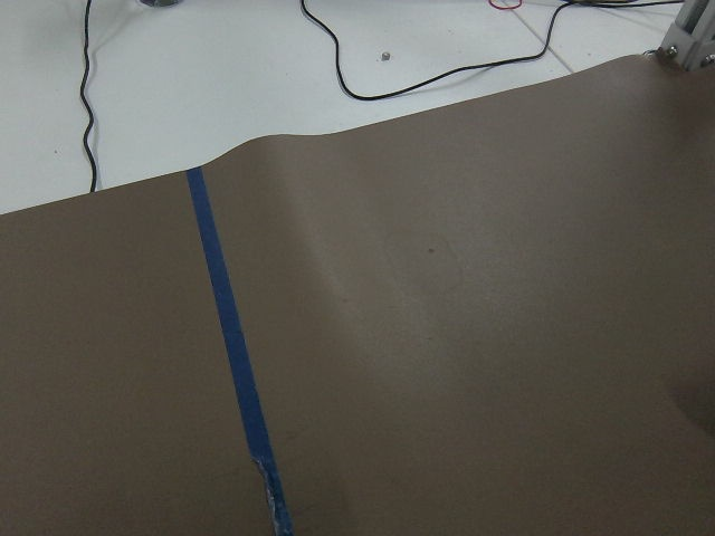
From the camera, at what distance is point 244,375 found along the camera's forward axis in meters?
0.263

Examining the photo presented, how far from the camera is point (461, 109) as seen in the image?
1.233ft

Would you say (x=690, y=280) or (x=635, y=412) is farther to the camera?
(x=690, y=280)

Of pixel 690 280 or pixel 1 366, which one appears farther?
pixel 690 280

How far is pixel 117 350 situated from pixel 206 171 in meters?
0.131

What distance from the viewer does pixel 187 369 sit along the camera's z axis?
266mm

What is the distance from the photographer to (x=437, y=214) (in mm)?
320

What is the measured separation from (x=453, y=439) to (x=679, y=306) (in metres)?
0.148

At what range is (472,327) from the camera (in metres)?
0.276

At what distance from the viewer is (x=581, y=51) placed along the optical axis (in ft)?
1.963

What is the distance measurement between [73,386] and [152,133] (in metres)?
0.334

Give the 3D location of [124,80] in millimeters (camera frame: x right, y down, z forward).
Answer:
(-257, -210, 571)

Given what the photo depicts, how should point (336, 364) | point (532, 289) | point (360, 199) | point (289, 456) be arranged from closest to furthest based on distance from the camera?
point (289, 456) < point (336, 364) < point (532, 289) < point (360, 199)

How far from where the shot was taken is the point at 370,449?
0.241 metres

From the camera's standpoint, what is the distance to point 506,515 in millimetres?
224

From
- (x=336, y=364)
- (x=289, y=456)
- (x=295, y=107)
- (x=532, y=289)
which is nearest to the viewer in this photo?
(x=289, y=456)

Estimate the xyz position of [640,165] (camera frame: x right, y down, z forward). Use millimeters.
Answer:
(186, -69, 342)

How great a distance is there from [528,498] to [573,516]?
0.019 m

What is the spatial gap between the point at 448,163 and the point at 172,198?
0.592 ft

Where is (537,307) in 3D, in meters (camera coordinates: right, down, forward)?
(0.098, 0.020, 0.283)

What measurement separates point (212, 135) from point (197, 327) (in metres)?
0.300

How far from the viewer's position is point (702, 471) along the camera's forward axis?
232 millimetres
